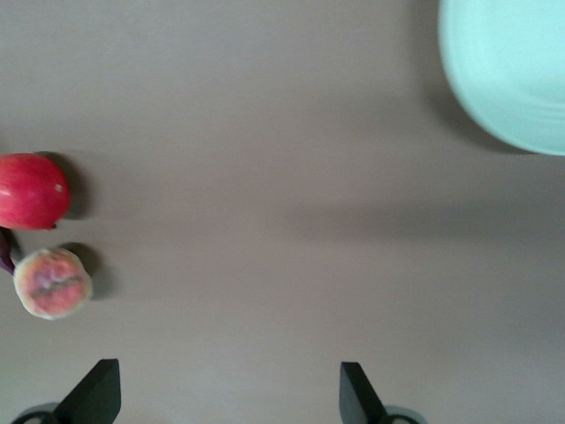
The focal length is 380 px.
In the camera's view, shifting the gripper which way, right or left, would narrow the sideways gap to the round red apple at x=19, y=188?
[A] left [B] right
A

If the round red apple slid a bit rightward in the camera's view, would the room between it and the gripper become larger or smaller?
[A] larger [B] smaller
B

